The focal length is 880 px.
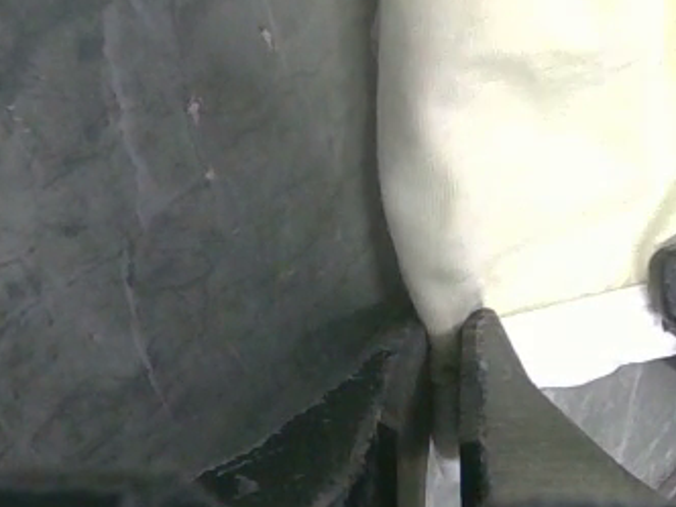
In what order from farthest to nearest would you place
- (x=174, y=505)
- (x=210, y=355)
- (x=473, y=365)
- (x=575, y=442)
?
(x=210, y=355) > (x=473, y=365) > (x=575, y=442) > (x=174, y=505)

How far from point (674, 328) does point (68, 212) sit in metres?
0.107

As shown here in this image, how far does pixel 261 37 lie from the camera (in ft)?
0.384

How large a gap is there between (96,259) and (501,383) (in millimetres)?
53

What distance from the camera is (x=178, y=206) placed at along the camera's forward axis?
11.9 centimetres

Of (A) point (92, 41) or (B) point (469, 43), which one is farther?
(B) point (469, 43)

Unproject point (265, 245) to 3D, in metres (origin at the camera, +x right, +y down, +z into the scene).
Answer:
(-0.010, -0.001, 0.129)

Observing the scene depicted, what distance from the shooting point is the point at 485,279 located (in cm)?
14.5

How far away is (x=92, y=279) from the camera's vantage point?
116 millimetres

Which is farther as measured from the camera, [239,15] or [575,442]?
[239,15]

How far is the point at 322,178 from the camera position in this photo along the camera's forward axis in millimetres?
131

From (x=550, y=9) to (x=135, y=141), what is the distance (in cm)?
6.5

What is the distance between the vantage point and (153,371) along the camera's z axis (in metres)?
0.126

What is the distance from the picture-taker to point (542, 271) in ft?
0.494

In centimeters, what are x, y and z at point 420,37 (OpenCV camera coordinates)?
(1.2, -3.1, 12.4)

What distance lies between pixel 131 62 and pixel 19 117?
0.046 ft

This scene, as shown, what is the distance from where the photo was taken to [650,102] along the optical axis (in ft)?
0.481

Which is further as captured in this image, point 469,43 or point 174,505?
point 469,43

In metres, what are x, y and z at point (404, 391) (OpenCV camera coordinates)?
(0.009, 0.017, 0.110)

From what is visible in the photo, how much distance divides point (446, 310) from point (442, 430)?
2.0cm

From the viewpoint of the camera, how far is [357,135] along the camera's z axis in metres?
0.132

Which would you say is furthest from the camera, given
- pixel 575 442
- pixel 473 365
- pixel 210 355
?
pixel 210 355

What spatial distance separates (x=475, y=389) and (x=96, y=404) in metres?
0.052
